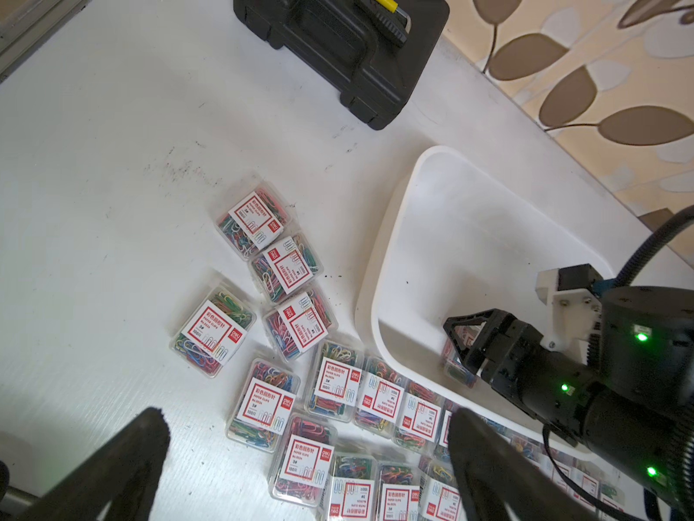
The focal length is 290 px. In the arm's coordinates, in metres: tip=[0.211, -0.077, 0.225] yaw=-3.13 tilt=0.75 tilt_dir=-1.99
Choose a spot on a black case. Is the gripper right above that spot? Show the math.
Black case: pixel (328, 31)
Spot straight below the gripper: (233, 357)
Error right in the image ≈ 0.091 m
Error up in the image ≈ 0.351 m
Image right, in the arm's axes = (cos(yaw), sin(yaw)) = (cos(-3.13), sin(-3.13)) = (-1.000, -0.012)
Image up, in the arm's axes = (-sin(yaw), cos(yaw)) = (0.012, -1.000)
Move = error right · image right + error up · image up = 0.091 · (-1.000, -0.012) + 0.351 · (0.012, -1.000) = (-0.087, -0.352) m
Target = tip + move = (0.211, -0.077) + (-0.087, -0.352) = (0.124, -0.429) m
Length of the move = √((-0.087)² + (-0.352)²) = 0.363 m
Lined up (within 0.02 m)? 0.363 ≥ 0.02, so no
